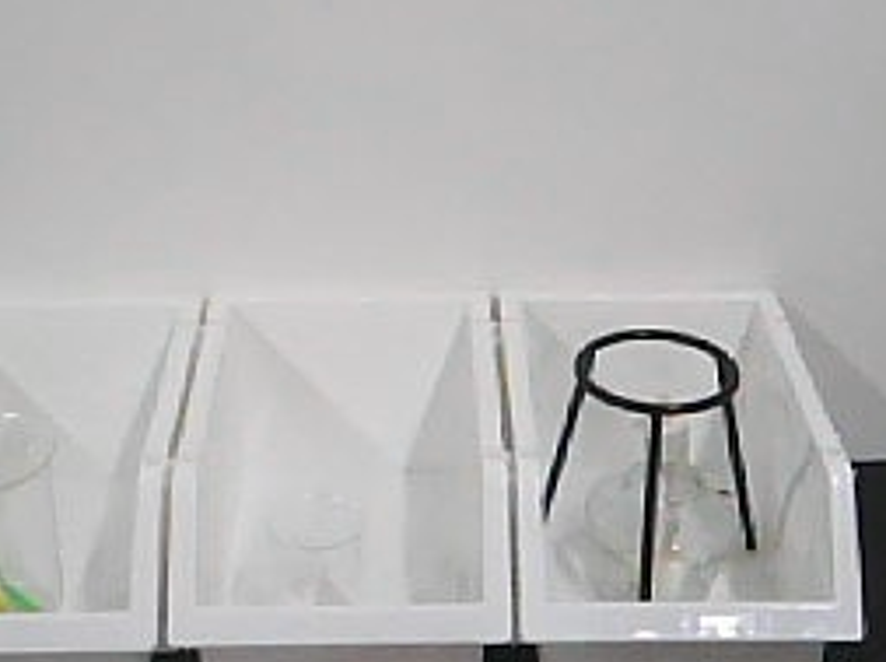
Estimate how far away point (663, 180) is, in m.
0.93
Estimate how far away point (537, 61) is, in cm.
90.2
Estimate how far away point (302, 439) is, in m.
0.98
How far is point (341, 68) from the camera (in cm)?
90.3
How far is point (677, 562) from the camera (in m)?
0.88
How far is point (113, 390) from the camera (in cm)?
95.8
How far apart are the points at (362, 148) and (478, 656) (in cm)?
28.5
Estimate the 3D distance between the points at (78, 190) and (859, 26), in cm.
42.2
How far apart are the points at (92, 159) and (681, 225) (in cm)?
31.9
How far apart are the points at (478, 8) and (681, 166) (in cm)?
13.9
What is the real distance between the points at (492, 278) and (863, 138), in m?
0.21
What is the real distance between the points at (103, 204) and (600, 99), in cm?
27.2
